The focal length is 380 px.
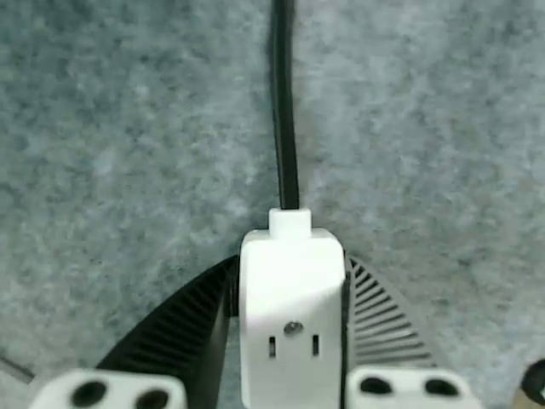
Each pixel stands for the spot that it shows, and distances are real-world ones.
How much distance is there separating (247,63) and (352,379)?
0.249 feet

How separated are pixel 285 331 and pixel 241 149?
0.179 ft

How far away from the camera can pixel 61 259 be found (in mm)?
123

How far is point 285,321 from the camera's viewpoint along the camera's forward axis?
11.3 cm

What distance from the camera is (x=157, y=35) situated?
94 mm

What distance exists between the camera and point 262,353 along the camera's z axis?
0.378ft

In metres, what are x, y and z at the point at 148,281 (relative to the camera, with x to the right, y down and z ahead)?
(-0.040, 0.025, 0.126)

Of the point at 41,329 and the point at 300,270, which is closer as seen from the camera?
the point at 300,270

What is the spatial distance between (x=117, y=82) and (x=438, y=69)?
8.0 centimetres

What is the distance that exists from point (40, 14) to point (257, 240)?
79 mm

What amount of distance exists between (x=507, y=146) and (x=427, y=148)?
0.068 feet

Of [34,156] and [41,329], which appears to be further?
[41,329]

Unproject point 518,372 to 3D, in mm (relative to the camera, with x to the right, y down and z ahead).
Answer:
(88, 59, 137)

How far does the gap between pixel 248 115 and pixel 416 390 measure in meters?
0.074

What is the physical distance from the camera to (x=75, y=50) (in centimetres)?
9.6

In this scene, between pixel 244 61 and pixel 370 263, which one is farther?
pixel 370 263

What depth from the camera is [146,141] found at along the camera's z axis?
0.346 ft

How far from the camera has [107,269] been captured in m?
0.124

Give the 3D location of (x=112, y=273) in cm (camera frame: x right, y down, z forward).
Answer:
(-5.1, 2.2, 12.5)

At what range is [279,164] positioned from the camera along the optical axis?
0.341 ft

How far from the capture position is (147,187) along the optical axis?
0.111 meters
